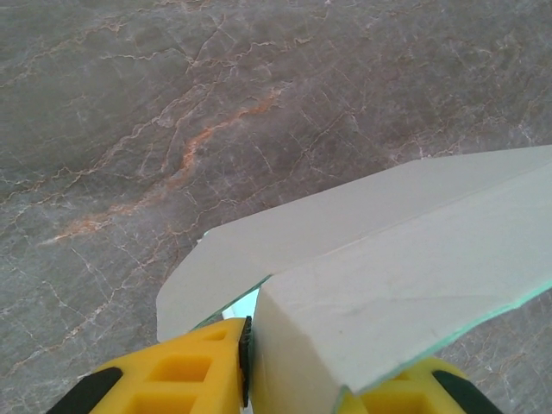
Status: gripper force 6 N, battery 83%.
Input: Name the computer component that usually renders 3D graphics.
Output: The graphics card (GPU)
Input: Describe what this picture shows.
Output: A yellow gripper with black pads is at a white, folded carton-like object with pale green edges, above a grey marbled surface with white and rust-coloured veins.
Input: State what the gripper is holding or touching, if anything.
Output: It is gripping a white object that looks like a folded paper carton.
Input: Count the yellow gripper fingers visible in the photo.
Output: Two
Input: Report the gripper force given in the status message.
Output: The gripper force is 6 N.
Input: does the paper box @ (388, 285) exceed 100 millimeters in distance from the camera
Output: no
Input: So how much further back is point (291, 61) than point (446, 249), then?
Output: 179 millimeters
